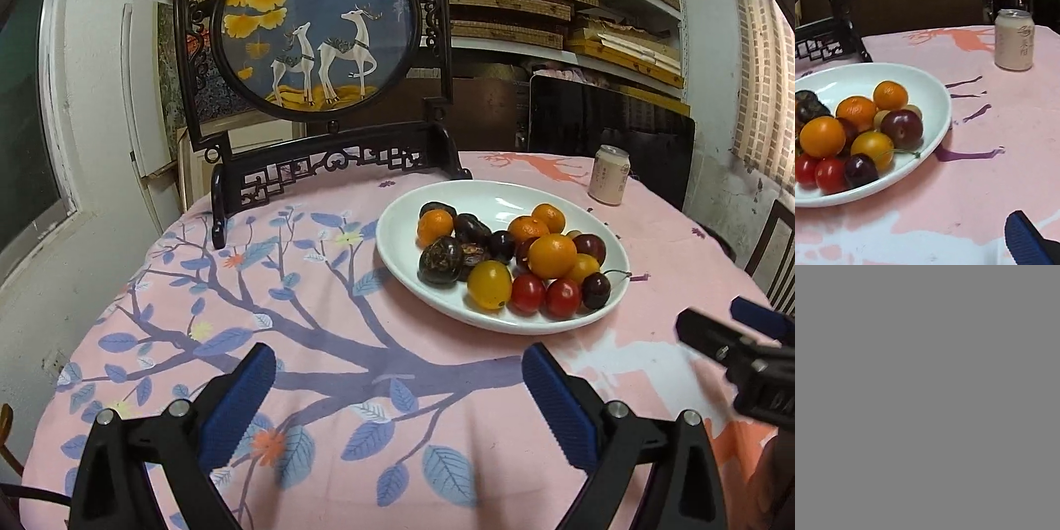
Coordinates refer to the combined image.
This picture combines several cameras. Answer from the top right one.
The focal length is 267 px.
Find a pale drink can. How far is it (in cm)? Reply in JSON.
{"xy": [1014, 40], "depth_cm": 35.0}
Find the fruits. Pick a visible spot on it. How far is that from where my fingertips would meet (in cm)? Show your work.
Where the fingertips would meet: at (899, 212), depth: about 12.9 cm
Fruits: at (836, 133), depth: about 21.7 cm
Forward = object depth - fingertip depth = 21.7 - 12.9 = 8.8 cm
Right of the fingertips: about -5.1 cm
Down from the fingertips: about -4.1 cm
Straight-line distance = sqrt(forward^2 + right^2 + down^2) = sqrt(8.8^2 + (-5.1)^2 + (-4.1)^2) = 11.0 cm
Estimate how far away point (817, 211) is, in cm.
22.2
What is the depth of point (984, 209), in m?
0.199
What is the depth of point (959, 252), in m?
0.175
